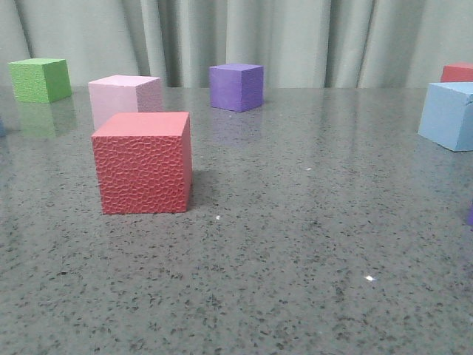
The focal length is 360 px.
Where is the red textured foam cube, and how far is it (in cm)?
(144, 160), 25.0 cm
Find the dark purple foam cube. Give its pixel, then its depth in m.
(239, 88), 0.518 m
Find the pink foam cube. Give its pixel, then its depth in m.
(120, 94), 0.410 m
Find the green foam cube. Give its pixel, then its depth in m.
(34, 80), 0.561 m
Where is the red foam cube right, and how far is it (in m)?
(450, 73), 0.545 m
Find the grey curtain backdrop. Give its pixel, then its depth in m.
(297, 44), 0.676 m
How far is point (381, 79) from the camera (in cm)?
70.2
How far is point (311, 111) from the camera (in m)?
0.71
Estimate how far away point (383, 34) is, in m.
0.66
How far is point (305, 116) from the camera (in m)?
0.71
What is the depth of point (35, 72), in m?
0.56
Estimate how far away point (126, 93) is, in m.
0.41
